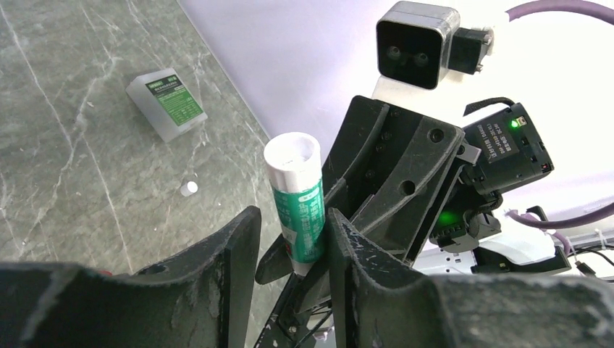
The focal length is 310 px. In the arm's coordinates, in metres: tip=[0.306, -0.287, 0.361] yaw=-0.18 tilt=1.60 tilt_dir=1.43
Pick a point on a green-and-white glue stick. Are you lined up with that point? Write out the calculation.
Green-and-white glue stick: pixel (292, 159)
Where the gripper would land if lowered vertically: (41, 335)
Error right in the picture: about -0.035 m, ignoring height (the point only appears right of the landing spot because of the viewpoint)
Error up in the picture: about -0.011 m, ignoring height (the point only appears above the landing spot because of the viewpoint)
Picture right, in the arm's axes = (cos(yaw), sin(yaw)) = (cos(-0.18), sin(-0.18)) = (0.984, -0.179)
Picture up, in the arm's axes = (-sin(yaw), cos(yaw)) = (0.179, 0.984)
Move = error right * picture right + error up * picture up = -0.035 * (0.984, -0.179) + (-0.011) * (0.179, 0.984) = (-0.036, -0.005) m
New position = tip + move = (0.306, -0.287) + (-0.036, -0.005) = (0.270, -0.292) m
Distance to move = sqrt((-0.036)^2 + (-0.005)^2) = 0.036 m
Lined up (within 0.02 m)? 0.036 >= 0.02, so no
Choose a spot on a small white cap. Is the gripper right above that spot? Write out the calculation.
Small white cap: pixel (190, 188)
Where the gripper would land if lowered vertically: (41, 335)
Error right in the picture: about 0.090 m
Error up in the picture: about 0.239 m
Picture right, in the arm's axes = (cos(yaw), sin(yaw)) = (cos(-0.18), sin(-0.18)) = (0.984, -0.179)
Picture up, in the arm's axes = (-sin(yaw), cos(yaw)) = (0.179, 0.984)
Move = error right * picture right + error up * picture up = 0.090 * (0.984, -0.179) + 0.239 * (0.179, 0.984) = (0.131, 0.219) m
New position = tip + move = (0.306, -0.287) + (0.131, 0.219) = (0.437, -0.068) m
Distance to move = sqrt(0.131^2 + 0.219^2) = 0.255 m
Lined up (within 0.02 m)? 0.255 >= 0.02, so no
